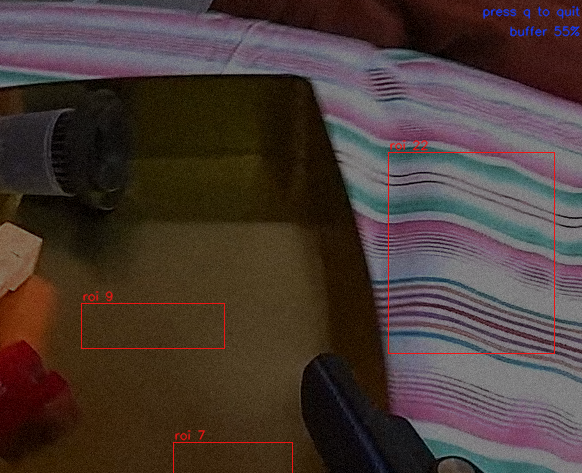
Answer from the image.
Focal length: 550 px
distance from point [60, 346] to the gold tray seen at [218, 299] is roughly sixty-nine millimetres
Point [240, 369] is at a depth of two hundred seven millimetres.
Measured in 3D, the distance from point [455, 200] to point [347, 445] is two hundred thirteen millimetres.
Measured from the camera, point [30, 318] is two hundred eleven millimetres away.
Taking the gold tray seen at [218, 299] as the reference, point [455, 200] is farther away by fifty-six millimetres.
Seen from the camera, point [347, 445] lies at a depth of ninety-five millimetres.
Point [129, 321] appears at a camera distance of two hundred seventeen millimetres.
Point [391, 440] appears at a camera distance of ninety millimetres.
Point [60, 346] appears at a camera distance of two hundred four millimetres.
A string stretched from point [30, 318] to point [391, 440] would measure one hundred seventy-six millimetres.
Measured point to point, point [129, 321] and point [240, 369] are fifty-one millimetres apart.
